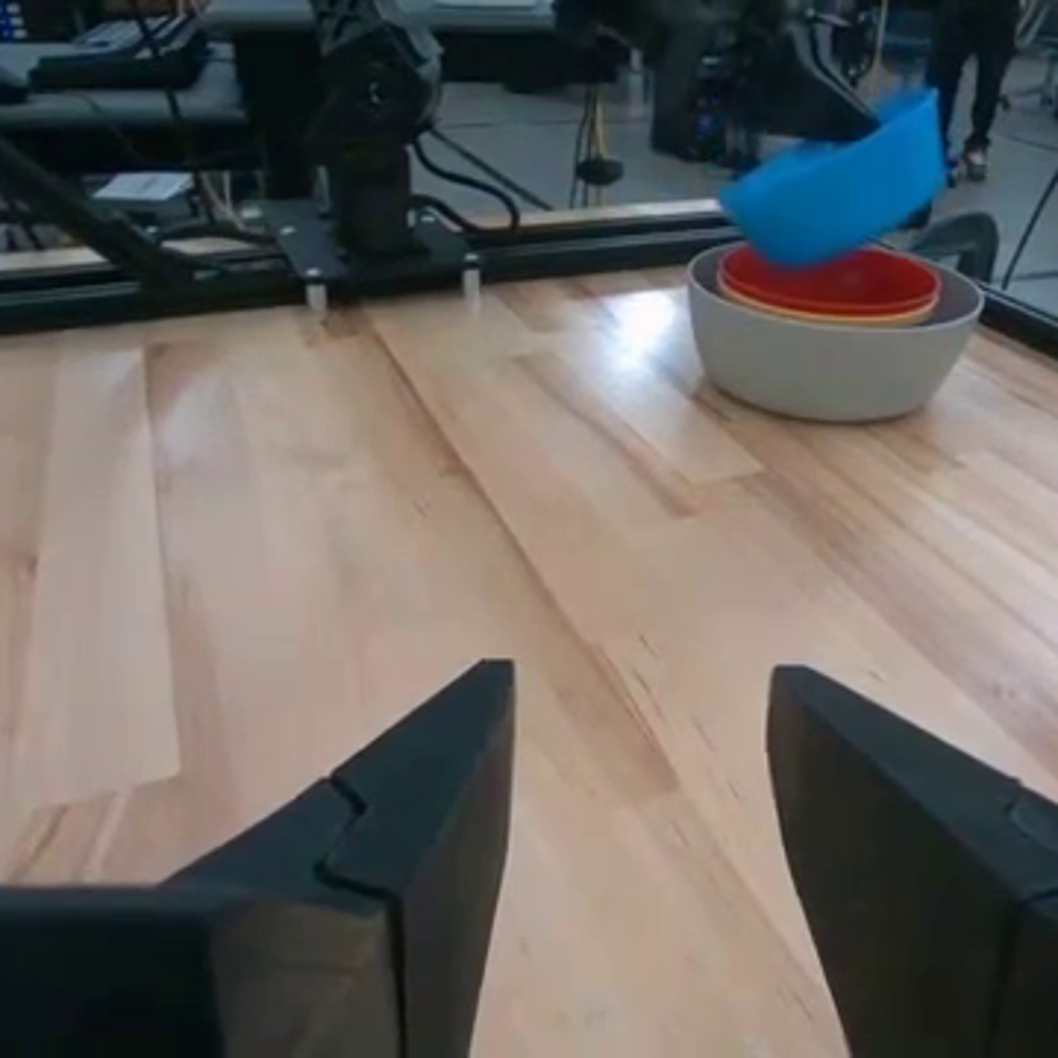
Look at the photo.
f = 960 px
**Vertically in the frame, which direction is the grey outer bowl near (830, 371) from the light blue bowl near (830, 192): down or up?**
Down

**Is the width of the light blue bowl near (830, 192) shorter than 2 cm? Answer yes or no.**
No

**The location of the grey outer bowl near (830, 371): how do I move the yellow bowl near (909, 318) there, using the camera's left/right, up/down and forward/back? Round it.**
4 cm left / 3 cm down / 1 cm back

